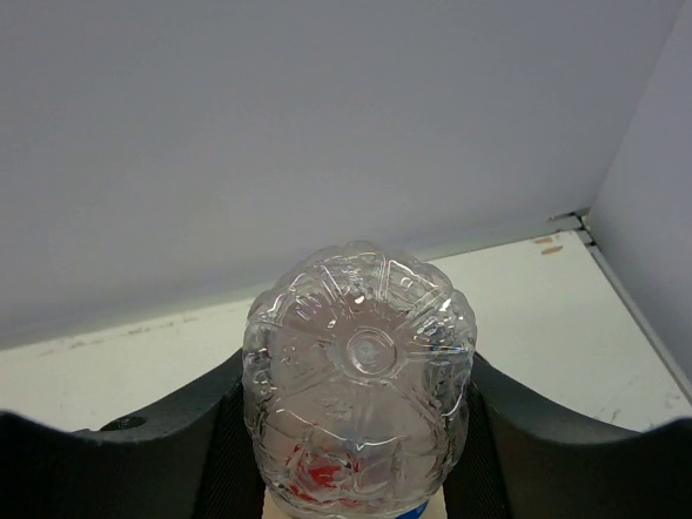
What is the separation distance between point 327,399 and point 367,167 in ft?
1.48

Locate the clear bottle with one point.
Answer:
(361, 371)

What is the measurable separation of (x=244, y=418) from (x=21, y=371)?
0.62 metres

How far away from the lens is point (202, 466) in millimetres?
71

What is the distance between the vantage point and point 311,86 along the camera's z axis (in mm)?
435

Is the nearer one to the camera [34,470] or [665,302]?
[34,470]

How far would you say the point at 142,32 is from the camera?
1.224 feet

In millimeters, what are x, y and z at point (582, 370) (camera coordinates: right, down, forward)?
(265, 125, 505)

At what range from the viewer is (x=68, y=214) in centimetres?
49.1

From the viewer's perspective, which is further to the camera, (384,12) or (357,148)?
(357,148)

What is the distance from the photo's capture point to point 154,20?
0.37 m

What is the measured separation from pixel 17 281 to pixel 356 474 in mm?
604

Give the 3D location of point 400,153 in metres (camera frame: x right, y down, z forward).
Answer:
(0.060, -0.118, 0.516)

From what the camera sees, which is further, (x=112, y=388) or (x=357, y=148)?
(x=112, y=388)

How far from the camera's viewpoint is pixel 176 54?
39.0cm

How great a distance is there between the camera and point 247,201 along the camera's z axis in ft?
1.72

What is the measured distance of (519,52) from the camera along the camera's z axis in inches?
17.69

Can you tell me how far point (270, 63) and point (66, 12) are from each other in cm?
15.5
